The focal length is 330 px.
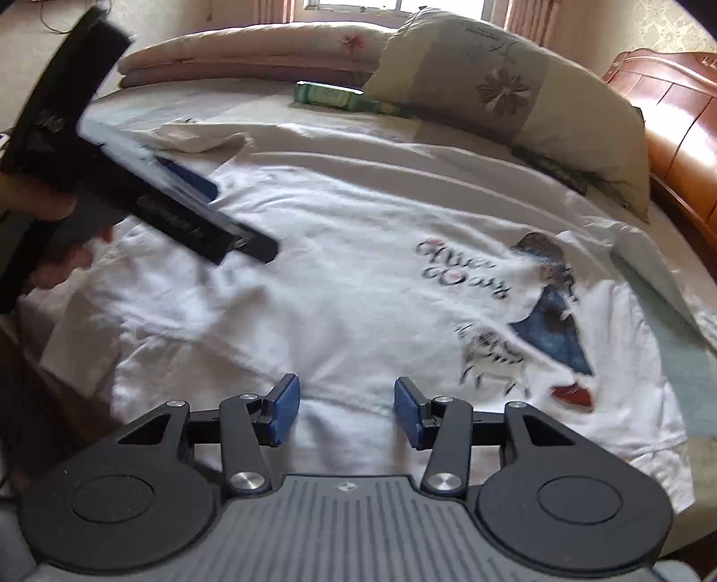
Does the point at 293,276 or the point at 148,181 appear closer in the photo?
the point at 148,181

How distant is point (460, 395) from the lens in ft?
0.554

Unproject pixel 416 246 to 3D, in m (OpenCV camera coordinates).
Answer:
(0.055, -0.049, 0.258)

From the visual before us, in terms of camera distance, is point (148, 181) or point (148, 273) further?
point (148, 273)

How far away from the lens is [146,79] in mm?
904

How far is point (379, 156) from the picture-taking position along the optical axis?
1.148 ft

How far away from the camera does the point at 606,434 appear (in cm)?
15.3

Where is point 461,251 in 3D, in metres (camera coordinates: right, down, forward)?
(0.094, -0.047, 0.260)

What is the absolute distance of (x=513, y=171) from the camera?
0.333 m

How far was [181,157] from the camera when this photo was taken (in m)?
0.353

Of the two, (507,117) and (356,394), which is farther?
(507,117)

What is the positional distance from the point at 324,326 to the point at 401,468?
0.297 ft

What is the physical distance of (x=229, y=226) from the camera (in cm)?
14.5

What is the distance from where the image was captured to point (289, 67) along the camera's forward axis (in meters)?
0.800

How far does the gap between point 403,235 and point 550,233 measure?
16.8cm

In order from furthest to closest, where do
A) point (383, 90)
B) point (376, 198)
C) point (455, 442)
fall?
point (383, 90) > point (376, 198) > point (455, 442)

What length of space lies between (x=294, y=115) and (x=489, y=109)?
0.378 meters

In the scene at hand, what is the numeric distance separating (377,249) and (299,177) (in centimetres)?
13.6

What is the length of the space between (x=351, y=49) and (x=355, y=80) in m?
0.105

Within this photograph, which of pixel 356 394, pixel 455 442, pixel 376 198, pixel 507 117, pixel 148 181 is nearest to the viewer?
pixel 455 442

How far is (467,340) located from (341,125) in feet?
1.508

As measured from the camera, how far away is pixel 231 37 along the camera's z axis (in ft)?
2.486

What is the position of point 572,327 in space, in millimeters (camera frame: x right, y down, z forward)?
(175, 15, 217)
